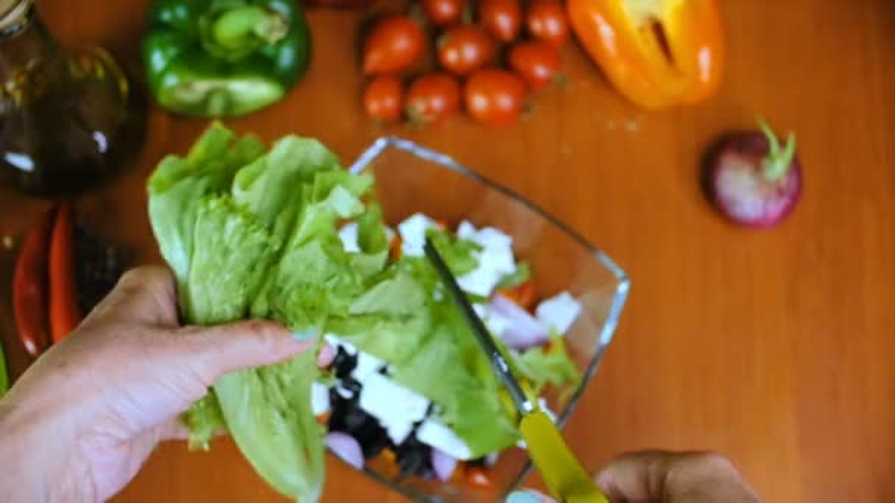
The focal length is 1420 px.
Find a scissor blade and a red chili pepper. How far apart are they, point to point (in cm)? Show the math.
Scissor blade: at (479, 330), depth ≈ 78.2 cm
Red chili pepper: at (33, 286), depth ≈ 85.0 cm
Gap across the image ≈ 26.6 cm
Depth gap = 85.0 − 78.2 = 6.8 cm
Total distance = √(gap across the image² + depth gap²) = √(26.6² + 6.8²) = 27.5 cm
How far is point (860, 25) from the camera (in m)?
0.959
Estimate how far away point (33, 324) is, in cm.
85.2
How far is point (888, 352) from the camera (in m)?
0.916
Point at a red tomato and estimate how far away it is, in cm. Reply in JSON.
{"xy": [393, 46], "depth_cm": 91.5}
